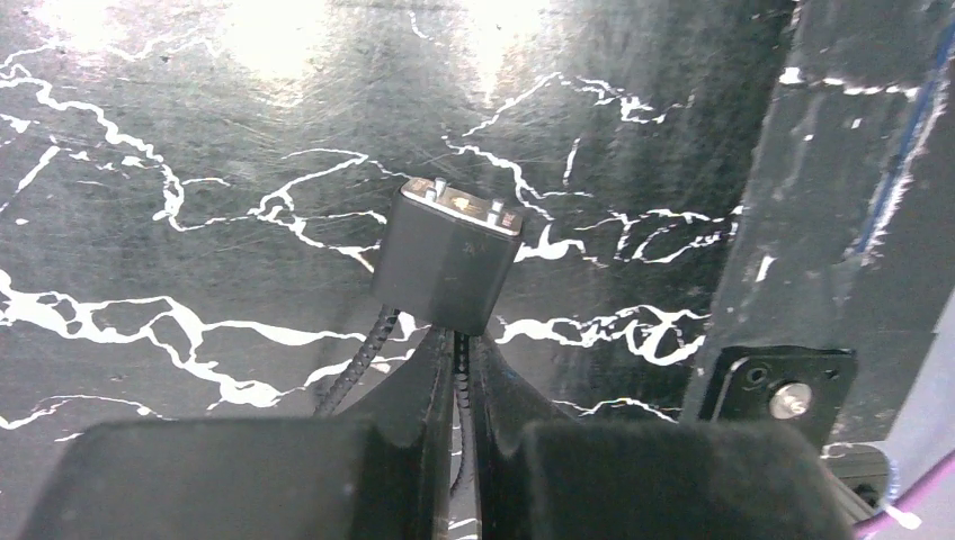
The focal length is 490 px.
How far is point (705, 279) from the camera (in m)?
0.198
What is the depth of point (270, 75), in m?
0.144
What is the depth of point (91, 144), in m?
0.142
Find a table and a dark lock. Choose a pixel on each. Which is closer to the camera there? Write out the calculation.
Table: at (169, 135), depth ≈ 14.5 cm
Dark lock: at (448, 268), depth ≈ 12.1 cm
Depths: 12.1 < 14.5
Closer to the camera: dark lock
